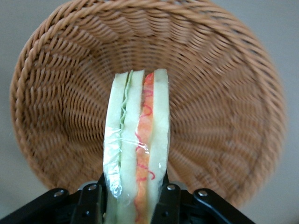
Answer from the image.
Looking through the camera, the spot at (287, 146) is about 25cm away.
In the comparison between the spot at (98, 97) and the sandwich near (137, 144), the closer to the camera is the sandwich near (137, 144).
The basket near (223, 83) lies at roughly 21cm from the camera.
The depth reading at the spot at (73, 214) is 9cm.
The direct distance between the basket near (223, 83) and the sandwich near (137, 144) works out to 13cm.
